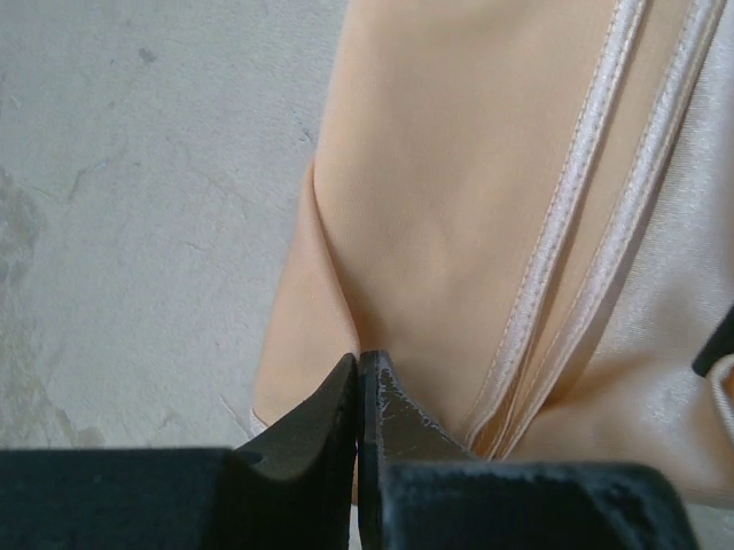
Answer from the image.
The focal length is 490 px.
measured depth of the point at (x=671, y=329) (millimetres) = 123
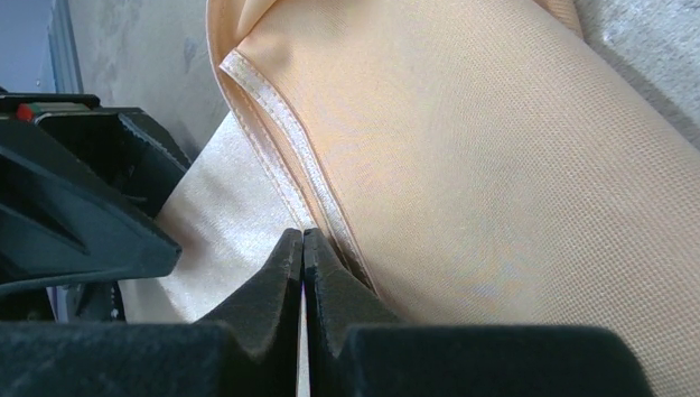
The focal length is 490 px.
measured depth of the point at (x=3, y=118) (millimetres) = 153
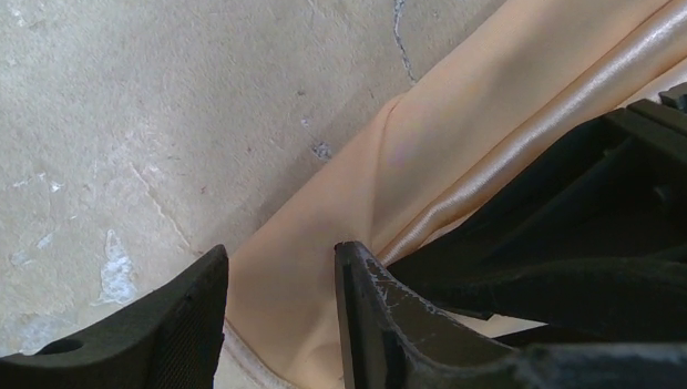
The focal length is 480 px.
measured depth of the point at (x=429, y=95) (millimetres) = 152
